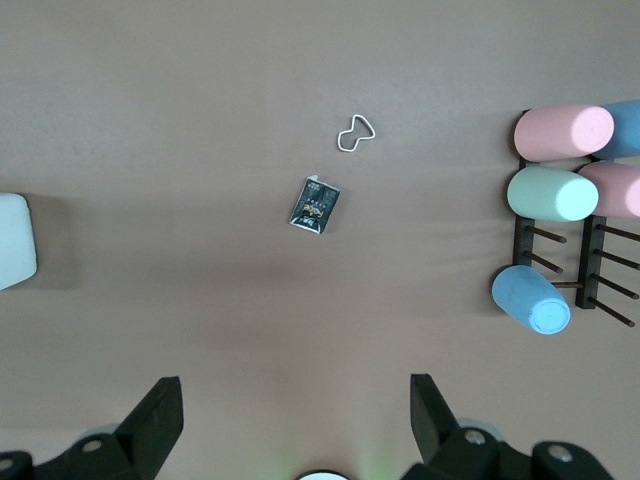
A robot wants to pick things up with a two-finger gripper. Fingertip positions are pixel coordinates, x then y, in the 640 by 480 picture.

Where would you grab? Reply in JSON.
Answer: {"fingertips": [[558, 104], [588, 158]]}

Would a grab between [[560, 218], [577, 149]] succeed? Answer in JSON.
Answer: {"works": false, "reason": "blocked"}

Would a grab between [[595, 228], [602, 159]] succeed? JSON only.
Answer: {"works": false, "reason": "misses"}

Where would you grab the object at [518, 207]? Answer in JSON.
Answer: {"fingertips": [[547, 228], [567, 162]]}

